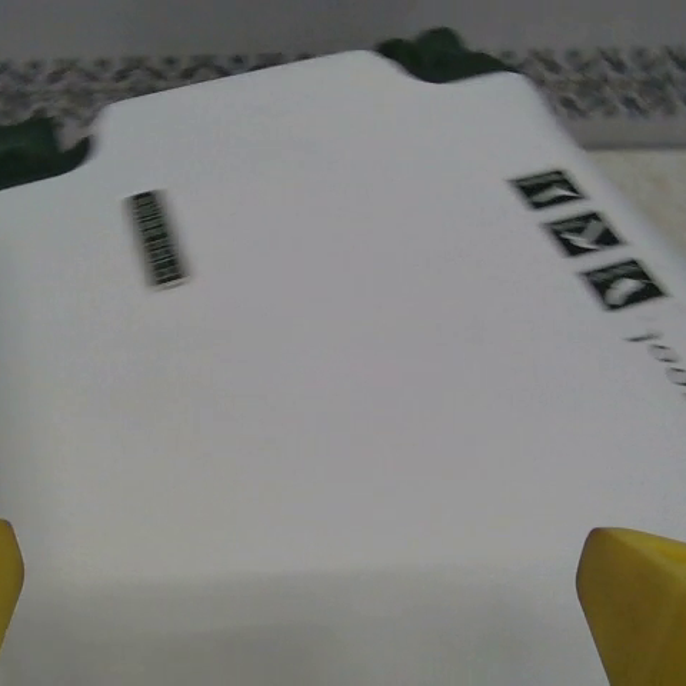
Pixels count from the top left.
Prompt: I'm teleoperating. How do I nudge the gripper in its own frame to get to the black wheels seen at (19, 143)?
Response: 14.7 centimetres to the left; 4.0 centimetres up; 23.8 centimetres forward

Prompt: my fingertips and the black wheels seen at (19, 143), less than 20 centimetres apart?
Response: no

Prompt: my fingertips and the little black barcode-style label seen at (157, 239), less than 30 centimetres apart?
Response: yes

